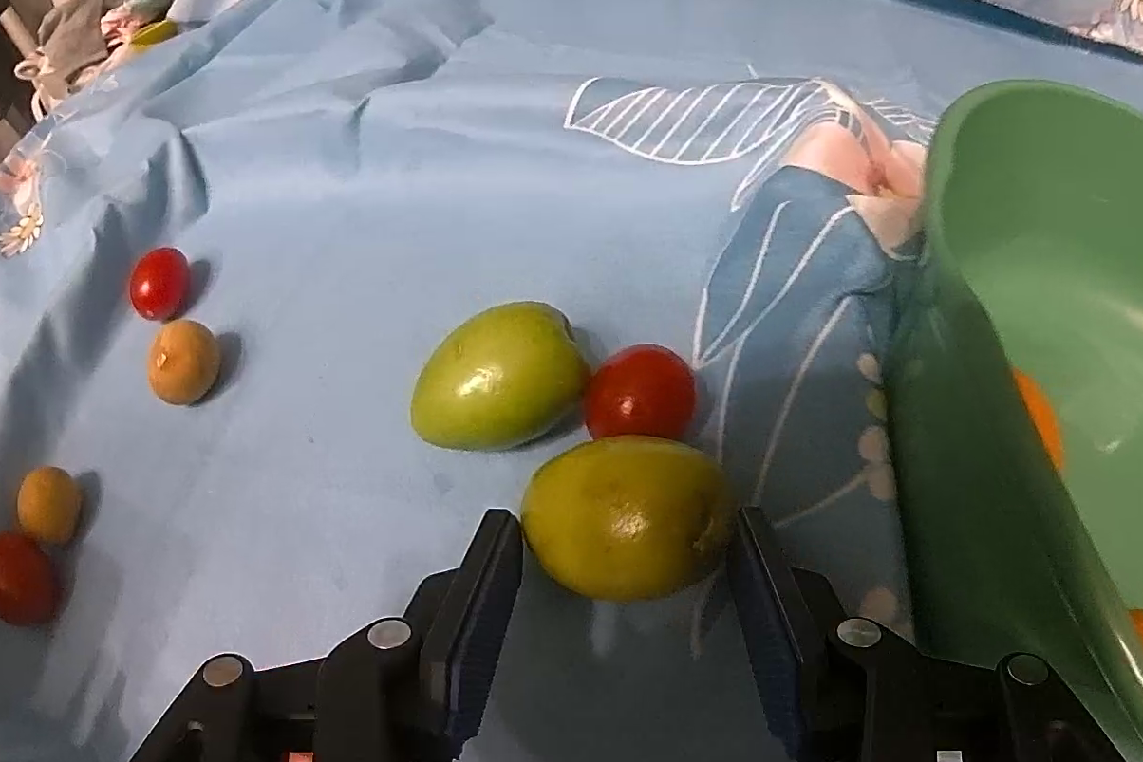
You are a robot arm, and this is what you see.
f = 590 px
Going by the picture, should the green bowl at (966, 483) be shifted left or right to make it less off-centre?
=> left
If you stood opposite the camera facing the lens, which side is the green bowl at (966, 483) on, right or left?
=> left
